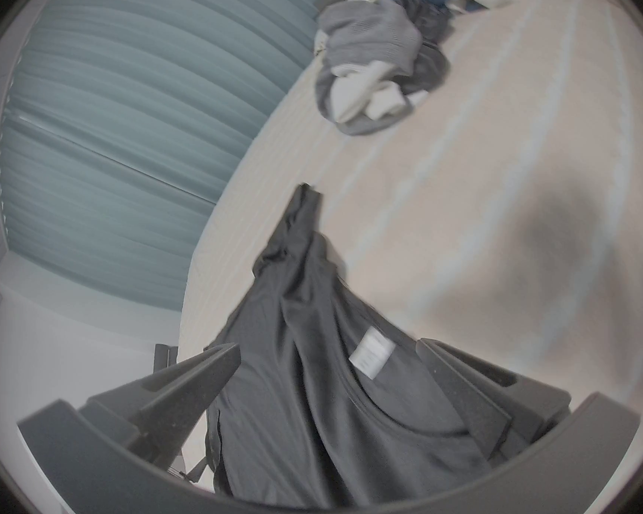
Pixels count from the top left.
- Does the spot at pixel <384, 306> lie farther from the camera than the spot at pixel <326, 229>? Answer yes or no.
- no
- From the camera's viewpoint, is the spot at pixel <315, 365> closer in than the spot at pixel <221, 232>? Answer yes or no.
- yes
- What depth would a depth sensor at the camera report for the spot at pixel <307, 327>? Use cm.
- 18.3 centimetres
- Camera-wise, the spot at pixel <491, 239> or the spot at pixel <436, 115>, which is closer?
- the spot at pixel <491, 239>
